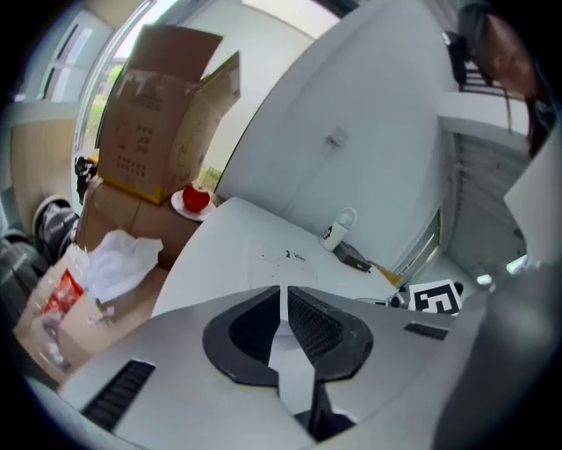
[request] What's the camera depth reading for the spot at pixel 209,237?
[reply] Approx. 9.6in
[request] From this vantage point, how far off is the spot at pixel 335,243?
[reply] Approx. 22.9in
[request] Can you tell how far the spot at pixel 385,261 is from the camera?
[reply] Approx. 53.5in
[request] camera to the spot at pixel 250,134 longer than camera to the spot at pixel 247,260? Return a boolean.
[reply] True
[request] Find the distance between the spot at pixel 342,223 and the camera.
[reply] Approx. 21.9in
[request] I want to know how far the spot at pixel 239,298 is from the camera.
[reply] Approx. 3.0in
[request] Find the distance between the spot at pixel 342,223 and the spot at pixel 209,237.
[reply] Approx. 20.2in
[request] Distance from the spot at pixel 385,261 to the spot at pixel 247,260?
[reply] Approx. 70.0in
